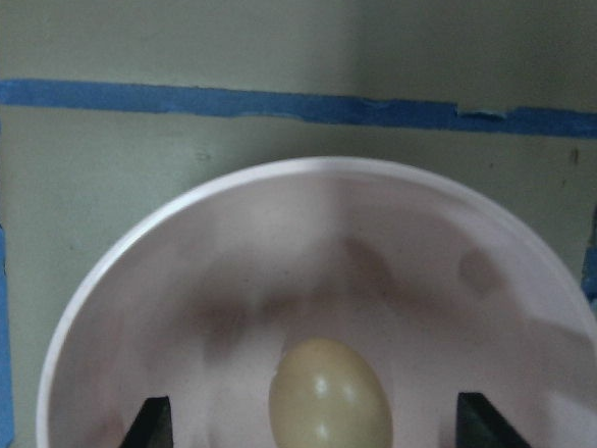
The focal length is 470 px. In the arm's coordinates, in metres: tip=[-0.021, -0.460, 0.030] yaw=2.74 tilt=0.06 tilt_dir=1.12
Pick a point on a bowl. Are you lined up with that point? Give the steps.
Bowl: pixel (200, 257)
Spot straight below the gripper: (310, 407)
Gap right in the image ≈ -0.038 m
Gap up in the image ≈ 0.050 m
Image right, in the arm's axes = (cos(yaw), sin(yaw)) = (cos(2.74), sin(2.74)) = (-0.920, 0.391)
Image up, in the arm's axes = (-sin(yaw), cos(yaw)) = (-0.391, -0.920)
Move = gap right × image right + gap up × image up = -0.038 × (-0.920, 0.391) + 0.050 × (-0.391, -0.920) = (0.015, -0.061) m
Target = tip + move = (-0.021, -0.460) + (0.015, -0.061) = (-0.006, -0.521) m
Distance to move = √(0.015² + (-0.061)²) = 0.063 m
Lined up (within 0.02 m)? 0.063 ≥ 0.02, so no
